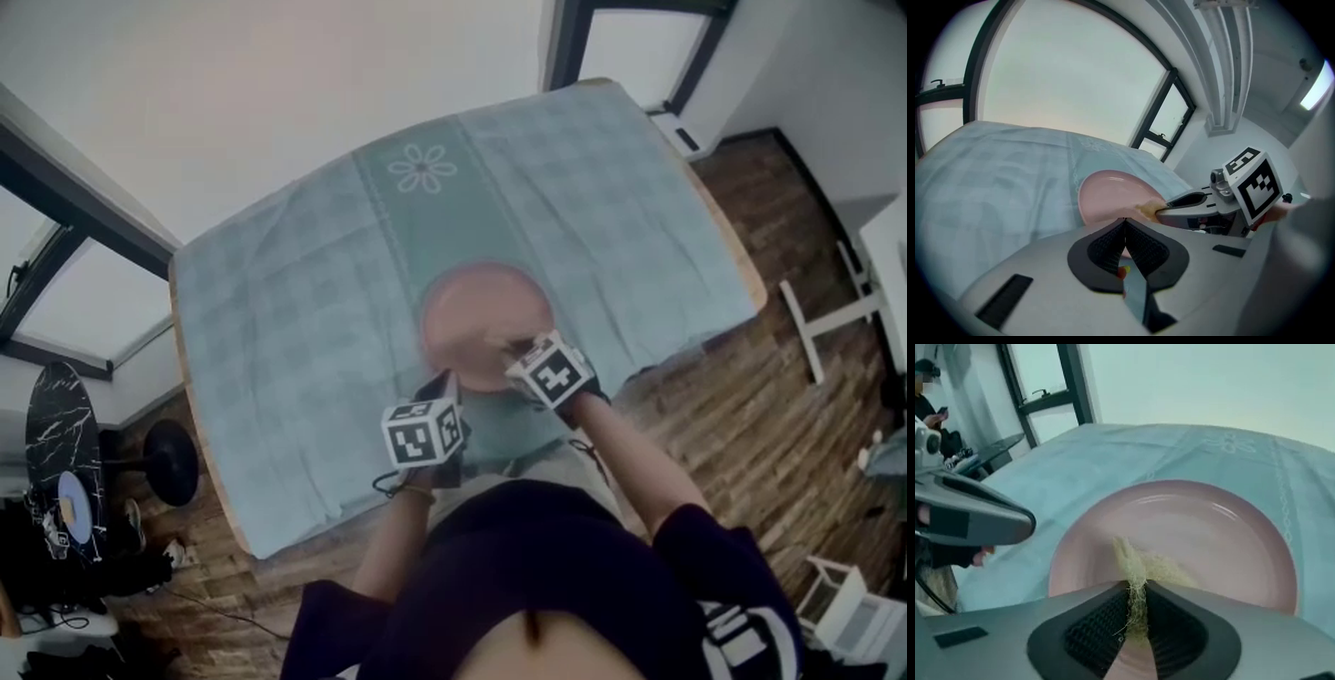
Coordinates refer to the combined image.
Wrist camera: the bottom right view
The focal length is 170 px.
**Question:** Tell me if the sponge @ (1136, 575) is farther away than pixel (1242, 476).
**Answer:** no

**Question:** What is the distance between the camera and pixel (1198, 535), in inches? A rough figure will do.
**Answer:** Pixel (1198, 535) sits about 8 inches away.

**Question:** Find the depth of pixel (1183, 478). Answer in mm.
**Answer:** 300 millimeters.

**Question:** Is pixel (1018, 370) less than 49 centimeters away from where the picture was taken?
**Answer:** no

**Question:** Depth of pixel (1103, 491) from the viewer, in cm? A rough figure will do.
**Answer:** Roughly 31 centimeters from the viewpoint.

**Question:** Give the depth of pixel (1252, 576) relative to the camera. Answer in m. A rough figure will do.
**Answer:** 0.14 meters or so.

